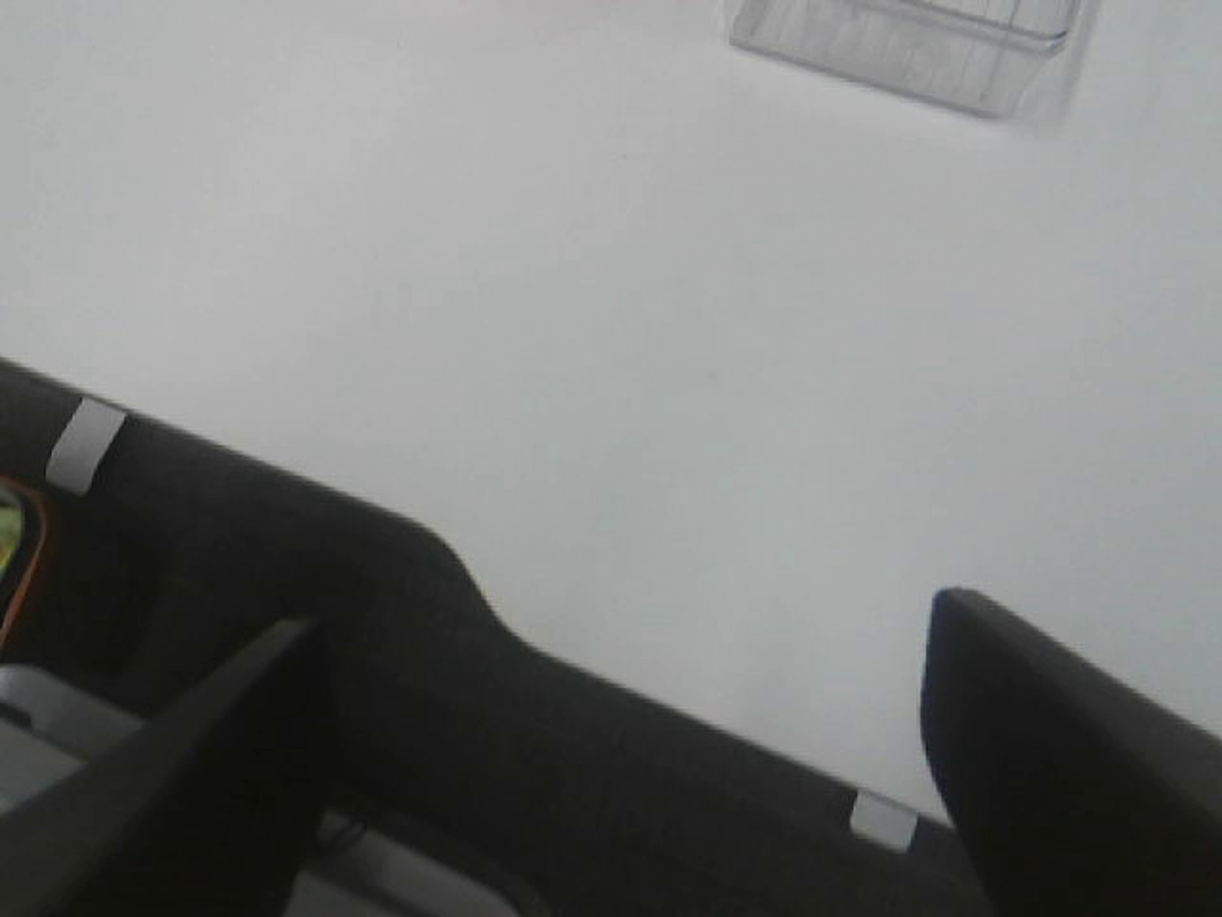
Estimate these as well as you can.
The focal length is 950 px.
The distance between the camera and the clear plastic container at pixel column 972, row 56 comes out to thirty-six centimetres.
